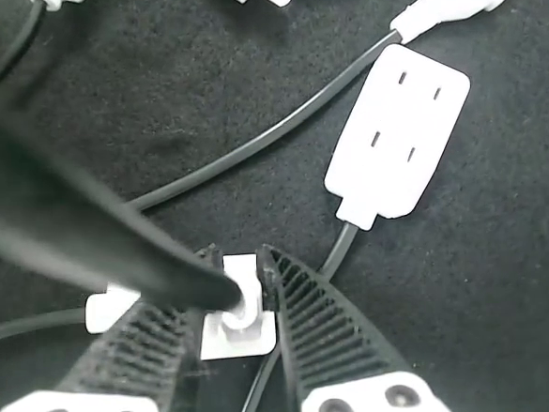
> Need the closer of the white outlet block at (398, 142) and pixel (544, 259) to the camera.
The white outlet block at (398, 142).
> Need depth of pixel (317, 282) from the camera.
11.2 cm.
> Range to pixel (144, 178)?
14.4 cm.
